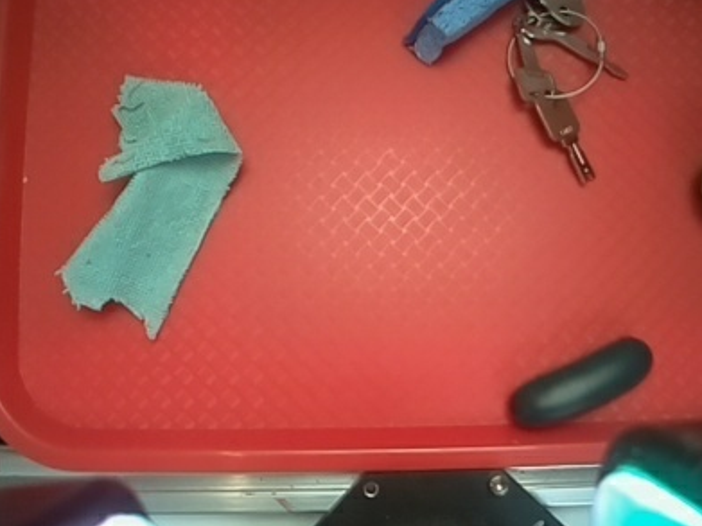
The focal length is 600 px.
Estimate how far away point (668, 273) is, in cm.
30.9
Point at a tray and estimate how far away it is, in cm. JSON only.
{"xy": [379, 415], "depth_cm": 30.1}
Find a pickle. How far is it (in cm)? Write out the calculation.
Pixel: (584, 385)
Edge pixels: (513, 418), (653, 353)
Apparent size = √((653 - 513)² + (418 - 353)²) = 154 px
Real size ≈ 7.6 cm
Distance from the camera = focal length · real size / apparent size = 600 · 7.6 / 154 = 29.6 cm
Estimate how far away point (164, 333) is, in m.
0.30
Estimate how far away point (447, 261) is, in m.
0.31
